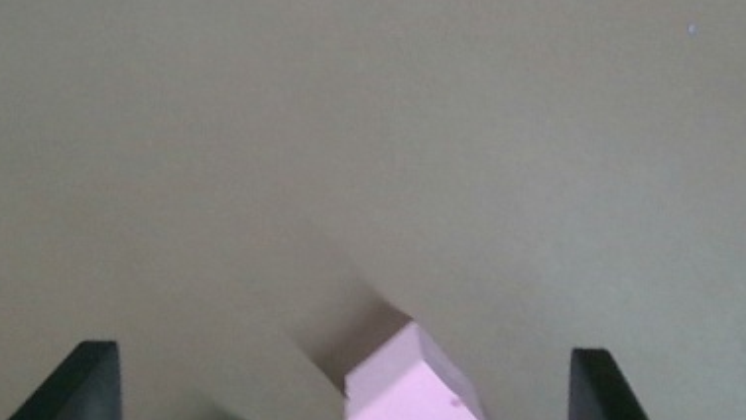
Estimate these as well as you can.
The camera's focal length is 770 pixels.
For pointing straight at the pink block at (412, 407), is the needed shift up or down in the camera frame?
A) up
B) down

B

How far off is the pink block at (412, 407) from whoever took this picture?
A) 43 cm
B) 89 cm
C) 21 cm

A

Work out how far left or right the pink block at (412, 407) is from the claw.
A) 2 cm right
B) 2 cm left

A

